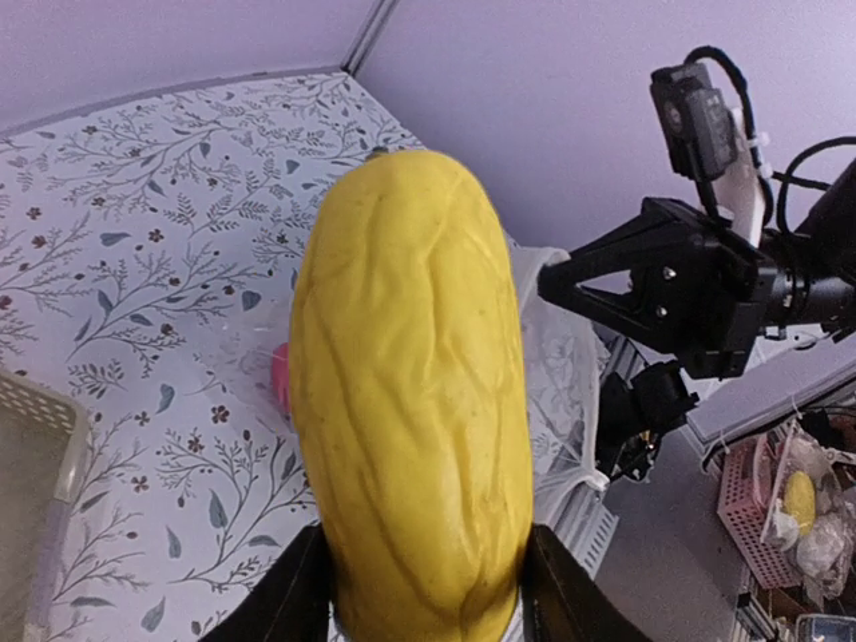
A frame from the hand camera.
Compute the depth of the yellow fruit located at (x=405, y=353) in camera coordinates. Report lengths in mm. roughly 72 millimetres
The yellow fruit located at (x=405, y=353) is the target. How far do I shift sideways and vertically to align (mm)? 3 millimetres left; 50 millimetres up
